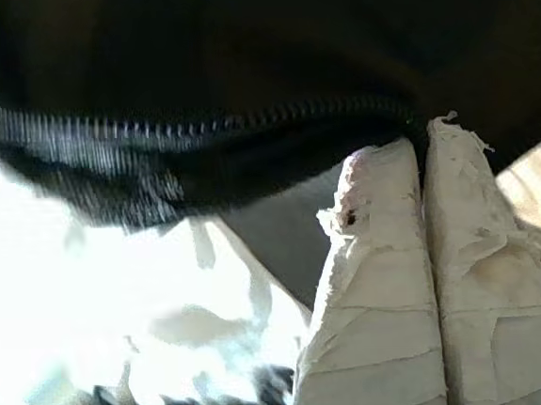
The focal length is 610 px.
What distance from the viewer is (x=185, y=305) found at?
864mm

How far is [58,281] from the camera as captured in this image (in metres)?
0.794

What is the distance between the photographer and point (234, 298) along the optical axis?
0.885 meters

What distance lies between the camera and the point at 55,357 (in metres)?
0.824

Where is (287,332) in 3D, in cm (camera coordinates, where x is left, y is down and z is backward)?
(-3.0, 19.5, -92.7)

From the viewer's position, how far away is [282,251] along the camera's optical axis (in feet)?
2.934

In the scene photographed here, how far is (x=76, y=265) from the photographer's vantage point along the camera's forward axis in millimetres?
794

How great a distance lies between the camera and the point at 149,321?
853 millimetres

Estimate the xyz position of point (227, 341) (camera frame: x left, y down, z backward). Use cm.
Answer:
(5.7, 20.0, -90.3)

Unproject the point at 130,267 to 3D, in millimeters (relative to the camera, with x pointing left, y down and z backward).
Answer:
(175, 83, -819)

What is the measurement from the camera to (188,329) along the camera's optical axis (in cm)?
87.6

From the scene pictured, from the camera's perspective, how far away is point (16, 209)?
0.741 meters
